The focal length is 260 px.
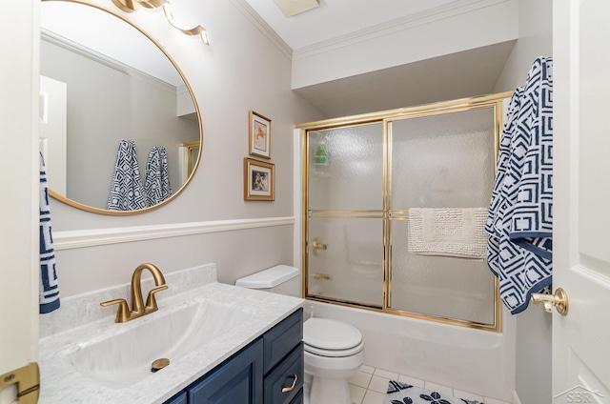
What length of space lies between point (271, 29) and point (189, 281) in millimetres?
1803

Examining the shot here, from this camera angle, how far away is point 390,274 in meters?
1.95

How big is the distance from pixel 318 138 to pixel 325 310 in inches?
56.4

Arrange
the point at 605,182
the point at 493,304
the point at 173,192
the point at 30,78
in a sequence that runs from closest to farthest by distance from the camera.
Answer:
the point at 30,78, the point at 605,182, the point at 173,192, the point at 493,304

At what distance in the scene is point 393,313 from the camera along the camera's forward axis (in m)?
1.90

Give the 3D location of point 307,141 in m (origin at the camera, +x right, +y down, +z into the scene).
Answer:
(0.02, -0.53, 2.27)

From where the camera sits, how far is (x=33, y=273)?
0.37m

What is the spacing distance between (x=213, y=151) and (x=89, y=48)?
632 mm

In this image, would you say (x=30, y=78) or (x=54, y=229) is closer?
(x=30, y=78)

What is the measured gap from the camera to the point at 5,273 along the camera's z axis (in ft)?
1.11

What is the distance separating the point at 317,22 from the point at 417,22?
0.70 metres

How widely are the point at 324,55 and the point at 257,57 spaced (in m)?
0.62

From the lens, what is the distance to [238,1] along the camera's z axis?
1.61 meters

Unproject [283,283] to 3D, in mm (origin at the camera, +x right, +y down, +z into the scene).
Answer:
(-137, 519, 1660)

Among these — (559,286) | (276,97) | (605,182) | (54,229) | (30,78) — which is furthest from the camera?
(276,97)

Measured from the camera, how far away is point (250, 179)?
168 centimetres

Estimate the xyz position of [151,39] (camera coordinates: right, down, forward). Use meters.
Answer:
(-0.67, -0.70, 1.13)

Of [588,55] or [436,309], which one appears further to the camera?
[436,309]

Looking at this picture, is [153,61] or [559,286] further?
[153,61]

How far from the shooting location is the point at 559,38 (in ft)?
2.03

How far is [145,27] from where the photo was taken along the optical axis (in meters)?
1.11

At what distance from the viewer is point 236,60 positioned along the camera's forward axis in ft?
5.29

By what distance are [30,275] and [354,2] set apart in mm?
2045
